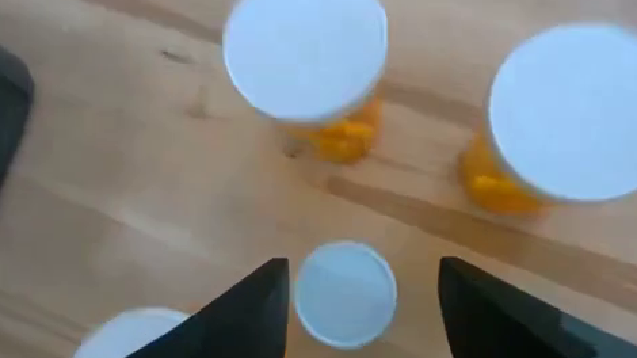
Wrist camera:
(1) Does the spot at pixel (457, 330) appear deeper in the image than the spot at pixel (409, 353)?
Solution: no
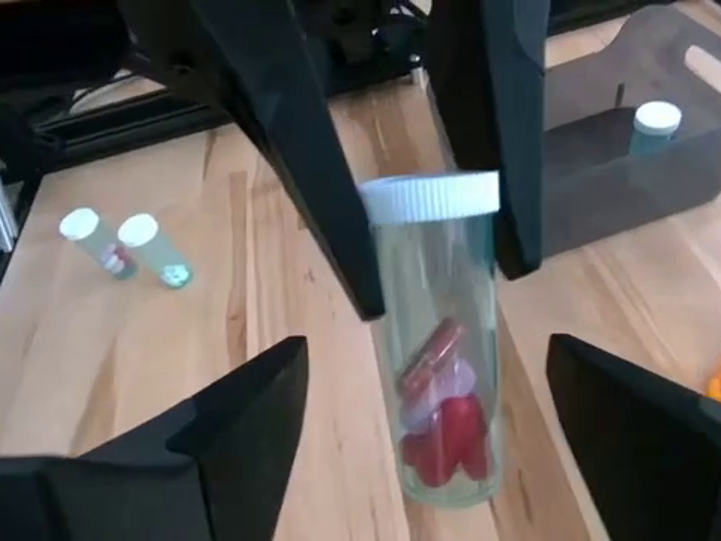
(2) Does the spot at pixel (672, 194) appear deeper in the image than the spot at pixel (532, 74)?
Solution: yes
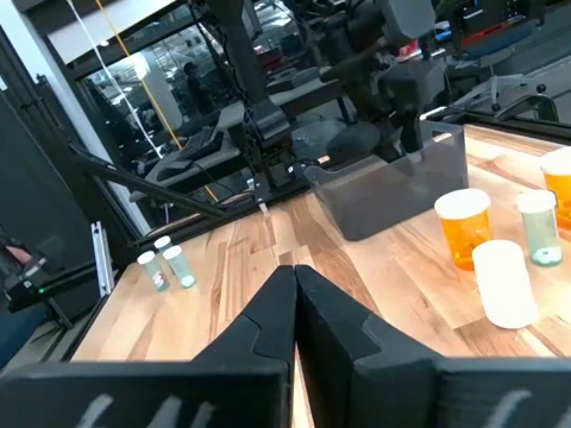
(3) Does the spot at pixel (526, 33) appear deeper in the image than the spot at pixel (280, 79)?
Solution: yes
